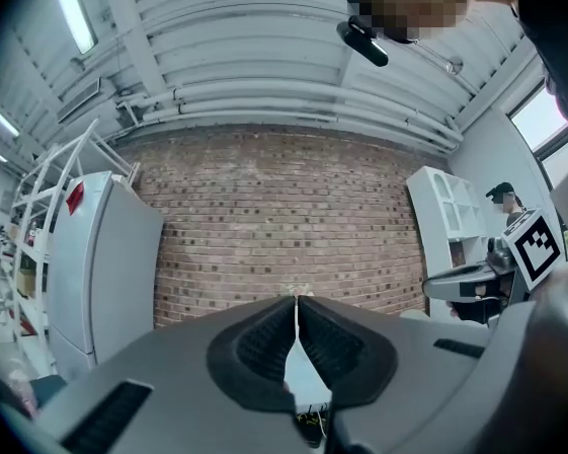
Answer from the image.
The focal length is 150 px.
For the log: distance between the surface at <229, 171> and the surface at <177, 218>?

About 56.7 cm

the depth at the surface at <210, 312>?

About 93.1 cm

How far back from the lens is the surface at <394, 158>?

About 145.7 cm

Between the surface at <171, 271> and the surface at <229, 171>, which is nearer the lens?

The surface at <171, 271>

